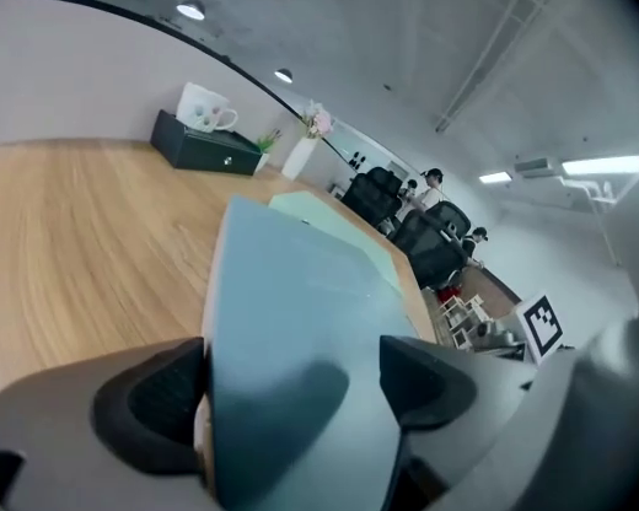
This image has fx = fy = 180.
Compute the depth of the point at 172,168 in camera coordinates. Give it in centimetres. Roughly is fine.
Close to 26 centimetres.
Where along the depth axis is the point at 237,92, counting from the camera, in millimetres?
371 millimetres from the camera.
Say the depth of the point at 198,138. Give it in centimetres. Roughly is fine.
It's 27 centimetres away.
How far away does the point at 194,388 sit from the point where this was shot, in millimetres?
56 millimetres from the camera.
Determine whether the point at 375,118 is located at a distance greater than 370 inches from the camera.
no
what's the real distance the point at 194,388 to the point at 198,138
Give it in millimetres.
Best guess: 390 millimetres.
